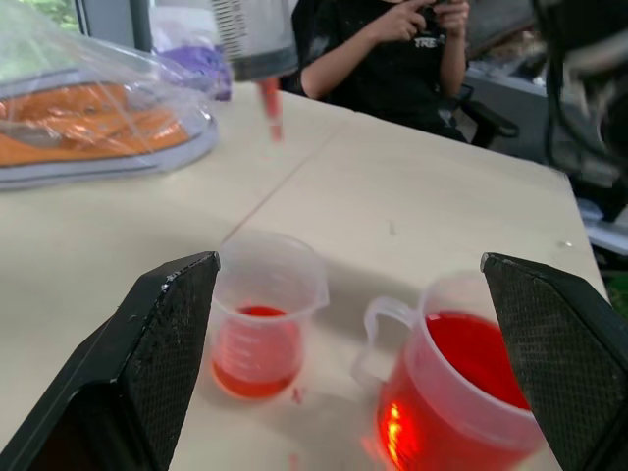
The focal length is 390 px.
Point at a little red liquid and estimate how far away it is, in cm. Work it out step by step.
Pixel: (256, 360)
Opposite edges: (212, 359), (300, 360)
Size in the image = √((300 − 212)² + (360 − 359)²) = 88 px
True size ≈ 5.8 cm
Depth = focal length × true size / size in the image = 390 × 5.8 / 88 = 25.7 cm
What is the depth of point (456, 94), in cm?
115.6
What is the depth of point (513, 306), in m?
0.086
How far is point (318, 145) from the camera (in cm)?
58.0
